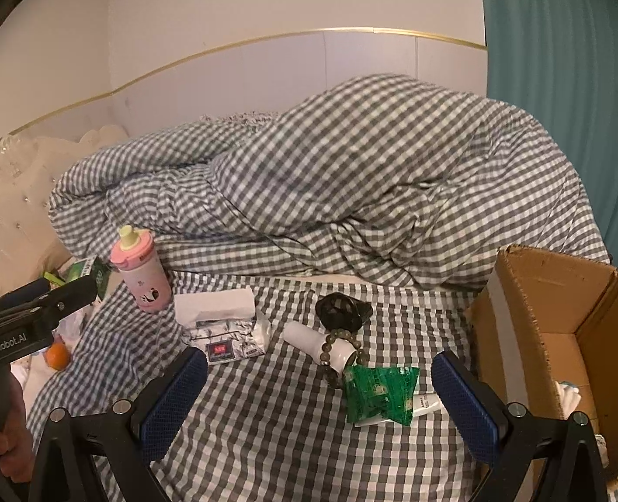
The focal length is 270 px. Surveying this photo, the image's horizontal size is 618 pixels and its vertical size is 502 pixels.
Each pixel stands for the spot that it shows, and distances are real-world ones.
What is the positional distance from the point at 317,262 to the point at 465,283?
249 mm

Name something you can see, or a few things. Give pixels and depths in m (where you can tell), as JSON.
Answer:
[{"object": "checked sheet", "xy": [277, 438], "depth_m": 0.240}, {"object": "green packet", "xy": [380, 392], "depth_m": 0.251}, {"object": "orange", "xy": [57, 356]}, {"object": "bead bracelet", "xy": [336, 348]}, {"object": "cardboard box", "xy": [583, 351]}, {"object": "white tube", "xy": [426, 404], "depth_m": 0.245}]

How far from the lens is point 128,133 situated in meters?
1.306

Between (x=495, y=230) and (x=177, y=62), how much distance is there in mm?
1544

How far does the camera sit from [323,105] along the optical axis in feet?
1.137

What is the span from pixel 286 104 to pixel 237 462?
1.265 meters

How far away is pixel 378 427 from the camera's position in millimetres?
242

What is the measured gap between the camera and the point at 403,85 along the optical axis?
350 mm

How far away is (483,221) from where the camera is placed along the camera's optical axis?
12.95 inches

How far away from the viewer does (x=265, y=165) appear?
376mm

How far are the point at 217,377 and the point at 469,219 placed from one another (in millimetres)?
413

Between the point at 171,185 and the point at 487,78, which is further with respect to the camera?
the point at 487,78

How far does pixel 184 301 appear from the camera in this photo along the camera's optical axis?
0.336 meters

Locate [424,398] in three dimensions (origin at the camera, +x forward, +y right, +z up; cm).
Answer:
(25.2, 13.1, -16.6)

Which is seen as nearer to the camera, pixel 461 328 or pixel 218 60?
pixel 461 328

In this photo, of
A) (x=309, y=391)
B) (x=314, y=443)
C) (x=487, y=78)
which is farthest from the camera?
(x=487, y=78)

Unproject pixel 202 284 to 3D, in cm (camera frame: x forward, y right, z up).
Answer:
(47.4, -19.9, -6.0)

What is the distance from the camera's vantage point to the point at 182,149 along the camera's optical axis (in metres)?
0.498
